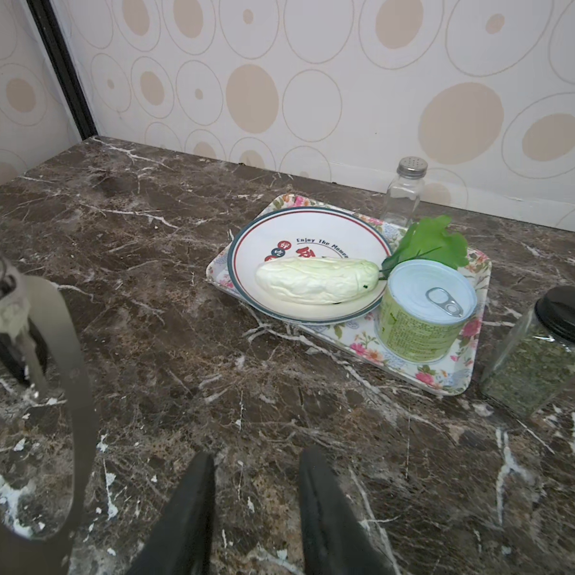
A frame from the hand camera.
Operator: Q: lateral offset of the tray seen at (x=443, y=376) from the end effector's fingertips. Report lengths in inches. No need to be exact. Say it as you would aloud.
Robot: Right by seven inches.
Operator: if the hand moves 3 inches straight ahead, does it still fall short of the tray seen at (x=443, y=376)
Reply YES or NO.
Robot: YES.
